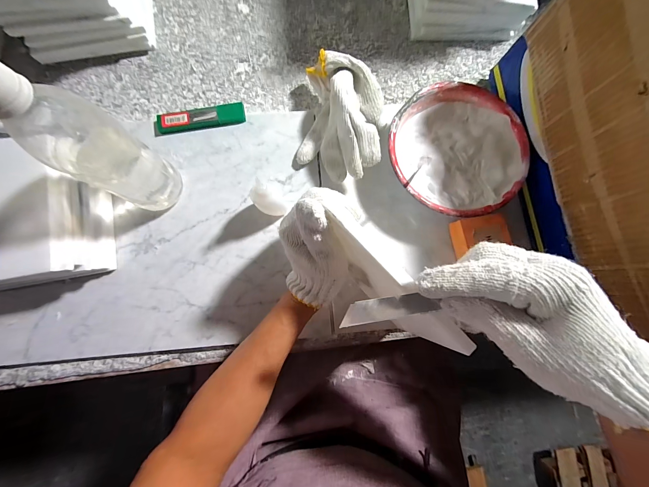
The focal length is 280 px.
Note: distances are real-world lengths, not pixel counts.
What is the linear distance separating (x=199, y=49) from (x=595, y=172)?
513mm

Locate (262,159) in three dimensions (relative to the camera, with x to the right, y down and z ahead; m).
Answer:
(-0.084, -0.114, 0.374)

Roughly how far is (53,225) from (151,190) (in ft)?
0.321

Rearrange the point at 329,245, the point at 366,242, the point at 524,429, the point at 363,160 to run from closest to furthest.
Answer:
the point at 329,245 → the point at 363,160 → the point at 366,242 → the point at 524,429

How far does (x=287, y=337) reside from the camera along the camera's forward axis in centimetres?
27.4

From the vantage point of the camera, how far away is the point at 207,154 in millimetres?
371

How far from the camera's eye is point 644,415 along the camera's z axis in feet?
0.492

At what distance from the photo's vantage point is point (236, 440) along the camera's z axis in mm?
260

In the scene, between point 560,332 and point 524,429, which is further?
point 524,429

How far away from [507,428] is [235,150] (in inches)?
51.63

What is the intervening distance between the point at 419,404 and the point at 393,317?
0.273 metres

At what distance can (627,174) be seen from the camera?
0.235 metres

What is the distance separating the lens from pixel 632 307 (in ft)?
0.825

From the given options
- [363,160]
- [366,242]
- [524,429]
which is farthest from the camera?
[524,429]

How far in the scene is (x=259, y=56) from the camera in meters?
0.406

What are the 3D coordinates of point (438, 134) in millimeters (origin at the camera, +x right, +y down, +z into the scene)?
(147, -141, 354)

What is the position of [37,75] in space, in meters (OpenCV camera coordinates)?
(-0.410, -0.241, 0.394)

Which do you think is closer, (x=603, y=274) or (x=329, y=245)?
(x=329, y=245)

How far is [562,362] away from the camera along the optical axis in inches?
6.15

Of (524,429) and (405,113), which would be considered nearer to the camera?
(405,113)

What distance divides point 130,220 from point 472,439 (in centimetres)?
132.2

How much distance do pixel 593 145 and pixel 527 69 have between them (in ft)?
0.451

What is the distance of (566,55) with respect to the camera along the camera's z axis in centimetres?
27.7
